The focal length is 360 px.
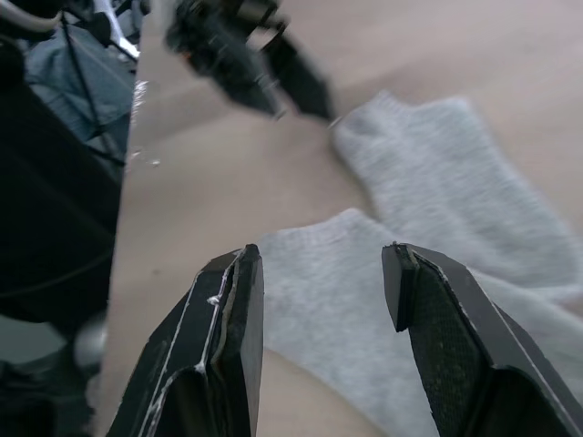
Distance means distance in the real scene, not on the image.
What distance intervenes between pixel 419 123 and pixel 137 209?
21.2cm

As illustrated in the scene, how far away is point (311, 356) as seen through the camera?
16.5 cm

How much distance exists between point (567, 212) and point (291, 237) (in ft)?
0.47

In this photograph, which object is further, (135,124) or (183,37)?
(135,124)

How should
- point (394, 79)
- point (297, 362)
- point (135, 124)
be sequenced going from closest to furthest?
1. point (297, 362)
2. point (394, 79)
3. point (135, 124)

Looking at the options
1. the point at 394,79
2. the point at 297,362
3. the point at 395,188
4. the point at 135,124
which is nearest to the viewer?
the point at 297,362

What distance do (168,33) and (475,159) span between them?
0.673 ft

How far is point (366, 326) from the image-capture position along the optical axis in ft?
0.55

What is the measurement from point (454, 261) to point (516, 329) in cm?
2.0

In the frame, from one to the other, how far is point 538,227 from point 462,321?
14.5 cm

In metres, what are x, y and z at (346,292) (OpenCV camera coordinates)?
(0.029, 0.038, 0.180)

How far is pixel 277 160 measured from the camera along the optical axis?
25.5 cm

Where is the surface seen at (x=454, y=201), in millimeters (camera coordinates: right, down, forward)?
(91, -8, 196)

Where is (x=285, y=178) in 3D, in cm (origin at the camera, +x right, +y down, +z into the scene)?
(-0.3, -2.6, 24.2)

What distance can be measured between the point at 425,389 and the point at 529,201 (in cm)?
14.8

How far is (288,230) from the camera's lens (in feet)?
0.70

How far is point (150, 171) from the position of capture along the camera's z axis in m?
0.29

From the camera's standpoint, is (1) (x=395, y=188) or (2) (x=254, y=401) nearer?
(2) (x=254, y=401)

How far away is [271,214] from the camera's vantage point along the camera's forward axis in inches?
8.91

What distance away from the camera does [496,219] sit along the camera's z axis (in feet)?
0.60

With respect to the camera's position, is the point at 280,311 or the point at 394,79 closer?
the point at 280,311

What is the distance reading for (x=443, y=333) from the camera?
0.226 feet

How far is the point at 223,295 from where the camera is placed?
0.226ft
